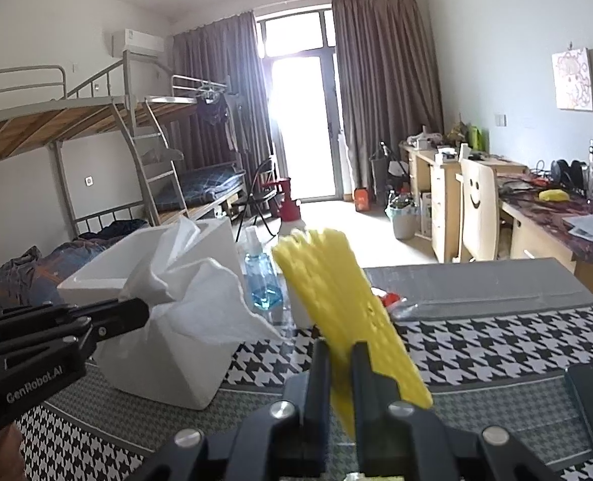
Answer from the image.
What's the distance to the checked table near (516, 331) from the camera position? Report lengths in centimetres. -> 31.1
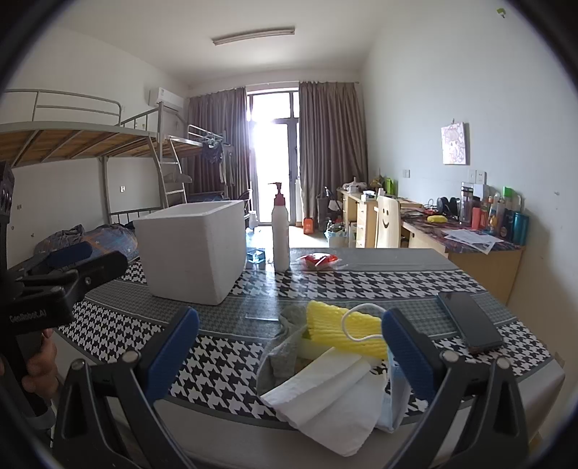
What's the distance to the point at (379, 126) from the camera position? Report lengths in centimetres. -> 268.2
